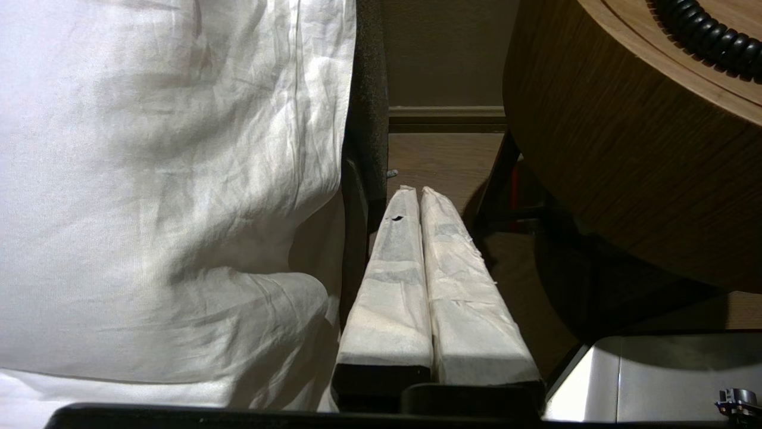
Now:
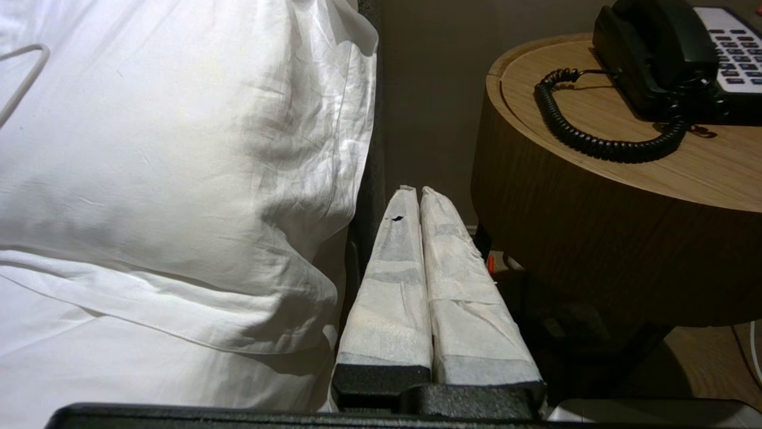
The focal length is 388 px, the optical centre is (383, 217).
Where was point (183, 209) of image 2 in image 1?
[20, 295]
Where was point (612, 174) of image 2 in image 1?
out of view
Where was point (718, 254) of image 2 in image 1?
out of view
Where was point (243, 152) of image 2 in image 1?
[111, 162]
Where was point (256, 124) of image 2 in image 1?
[129, 94]
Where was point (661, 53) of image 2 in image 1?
out of view
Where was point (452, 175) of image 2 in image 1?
[468, 43]
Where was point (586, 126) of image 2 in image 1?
[728, 8]
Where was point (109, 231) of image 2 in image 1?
out of view
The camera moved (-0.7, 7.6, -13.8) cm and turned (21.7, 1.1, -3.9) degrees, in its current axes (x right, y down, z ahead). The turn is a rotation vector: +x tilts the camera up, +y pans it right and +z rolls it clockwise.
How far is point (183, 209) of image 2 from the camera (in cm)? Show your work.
Same point in image 1: (20, 295)
Lens distortion: small
Corrected for the turn = (20, 295) rotated by (-21.7, -1.1, 3.9) degrees = (-64, 441)
Disparity in x = -64 − 183 = -247 px
Pixels from centre = -64 − 383 = -447 px
Depth = (focal length × move right − pixels from centre × move ahead) ÷ disparity = (388 × (-0.7) − (-447) × (-13.8)) ÷ (-247) = (-271.6 − 6168.6) ÷ (-247) = -6440.2 ÷ (-247) = 26.1 cm
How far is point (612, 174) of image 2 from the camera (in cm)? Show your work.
Same point in image 1: out of view, so can't triangulate
Depth ≈ 32.9 cm
